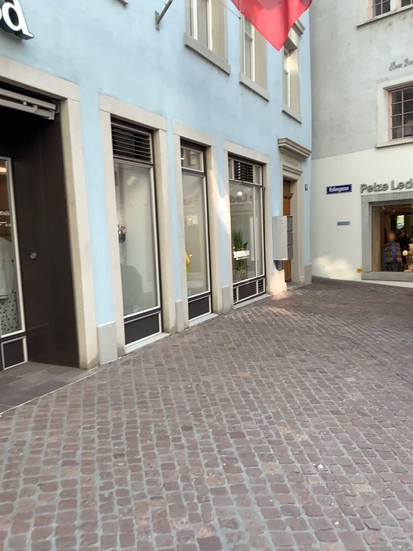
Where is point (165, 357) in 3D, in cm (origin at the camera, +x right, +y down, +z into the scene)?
(-45, 90, 495)

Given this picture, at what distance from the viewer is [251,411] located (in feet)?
11.7

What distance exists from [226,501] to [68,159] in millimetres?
3362

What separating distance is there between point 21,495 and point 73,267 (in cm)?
245

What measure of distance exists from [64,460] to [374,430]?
2133mm

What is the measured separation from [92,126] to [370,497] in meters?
4.03

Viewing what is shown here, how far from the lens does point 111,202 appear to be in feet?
16.1

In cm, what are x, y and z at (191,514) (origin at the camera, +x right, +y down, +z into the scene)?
(-8, 119, 226)

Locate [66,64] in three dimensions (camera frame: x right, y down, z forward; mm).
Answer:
(-1318, -1961, 4293)

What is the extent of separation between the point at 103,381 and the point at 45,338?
96 cm

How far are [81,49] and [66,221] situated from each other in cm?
168

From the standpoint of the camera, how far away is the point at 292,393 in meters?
3.95

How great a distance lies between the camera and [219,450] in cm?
291

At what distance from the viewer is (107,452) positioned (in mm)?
2834

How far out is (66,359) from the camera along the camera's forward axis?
4617 millimetres

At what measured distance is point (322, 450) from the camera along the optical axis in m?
2.97

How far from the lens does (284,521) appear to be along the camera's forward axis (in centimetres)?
224

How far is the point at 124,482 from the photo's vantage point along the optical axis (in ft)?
8.22

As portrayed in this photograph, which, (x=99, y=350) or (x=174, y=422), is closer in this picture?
(x=174, y=422)
